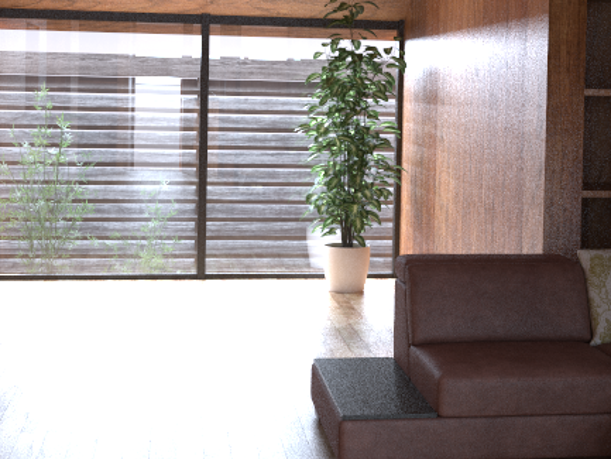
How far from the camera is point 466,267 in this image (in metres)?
4.24

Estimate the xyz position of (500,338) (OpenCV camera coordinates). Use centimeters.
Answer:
(65, 36, 417)

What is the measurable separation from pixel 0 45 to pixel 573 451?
4.62 m

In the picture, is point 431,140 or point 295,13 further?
point 295,13

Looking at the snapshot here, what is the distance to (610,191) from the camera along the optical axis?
4.59m

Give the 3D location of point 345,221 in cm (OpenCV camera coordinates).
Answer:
(23, -5, 710)

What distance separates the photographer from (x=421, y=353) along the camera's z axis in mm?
4038

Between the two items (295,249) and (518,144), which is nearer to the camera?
(518,144)

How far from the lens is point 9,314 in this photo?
6329mm

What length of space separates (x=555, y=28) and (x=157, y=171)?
11.3 feet

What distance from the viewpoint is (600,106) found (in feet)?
16.3

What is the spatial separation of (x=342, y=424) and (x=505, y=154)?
1787 mm

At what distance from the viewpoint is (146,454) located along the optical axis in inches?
157

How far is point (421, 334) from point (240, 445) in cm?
68

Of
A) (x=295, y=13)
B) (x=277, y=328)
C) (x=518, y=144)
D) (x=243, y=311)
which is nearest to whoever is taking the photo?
(x=518, y=144)

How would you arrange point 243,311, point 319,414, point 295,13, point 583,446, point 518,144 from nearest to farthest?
point 583,446 → point 319,414 → point 518,144 → point 243,311 → point 295,13

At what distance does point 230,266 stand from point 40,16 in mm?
1818

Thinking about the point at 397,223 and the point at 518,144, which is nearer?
the point at 518,144

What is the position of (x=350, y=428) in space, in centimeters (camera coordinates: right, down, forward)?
(14, 58, 372)

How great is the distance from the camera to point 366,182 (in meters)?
7.24

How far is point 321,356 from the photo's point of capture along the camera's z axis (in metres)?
5.40

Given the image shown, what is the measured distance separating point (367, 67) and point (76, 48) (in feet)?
5.51

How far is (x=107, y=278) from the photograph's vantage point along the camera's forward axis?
745cm
